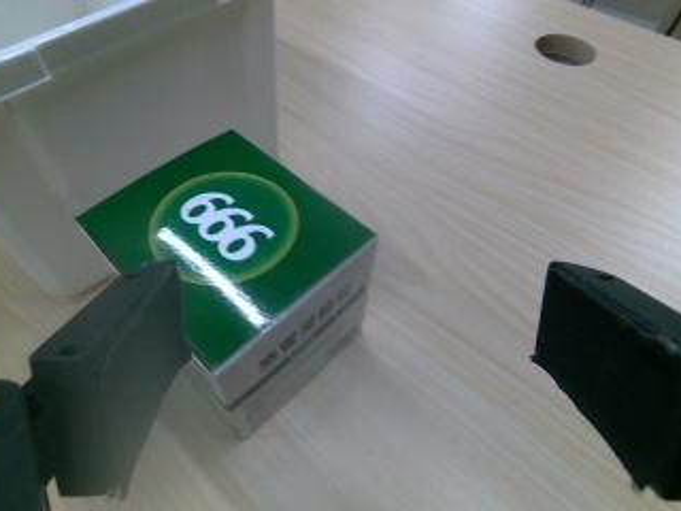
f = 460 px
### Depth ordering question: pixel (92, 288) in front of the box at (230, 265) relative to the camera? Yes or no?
no

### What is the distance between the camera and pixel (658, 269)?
26.0 cm

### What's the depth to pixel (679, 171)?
30.7 cm

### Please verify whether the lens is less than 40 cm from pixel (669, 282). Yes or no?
yes

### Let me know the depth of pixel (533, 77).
36.4 cm

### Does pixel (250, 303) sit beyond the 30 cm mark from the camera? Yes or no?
no

